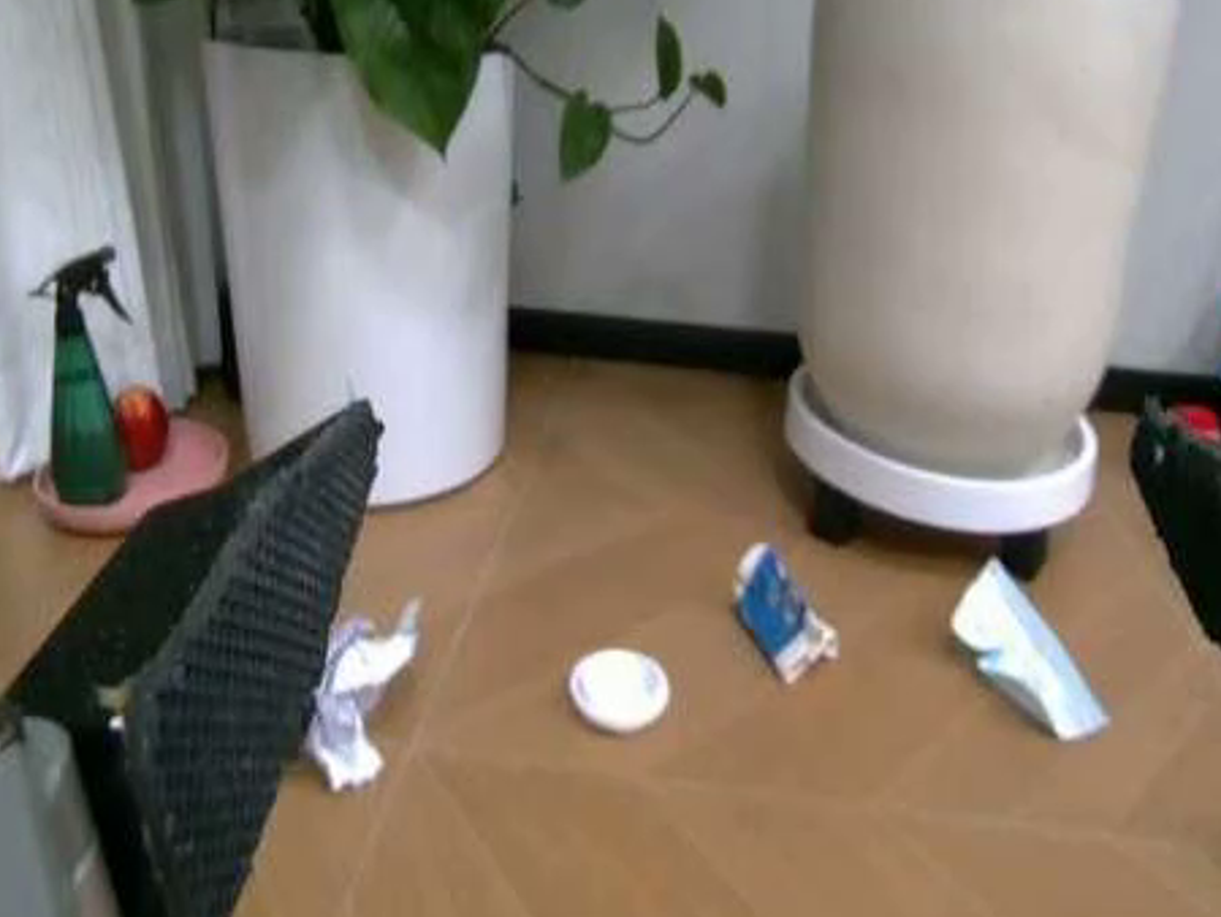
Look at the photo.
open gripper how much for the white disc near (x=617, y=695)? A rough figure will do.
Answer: Approximately 0.10 metres
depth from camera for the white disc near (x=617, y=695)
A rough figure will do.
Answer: Approximately 0.85 metres
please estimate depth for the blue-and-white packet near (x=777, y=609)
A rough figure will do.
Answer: Approximately 0.93 metres
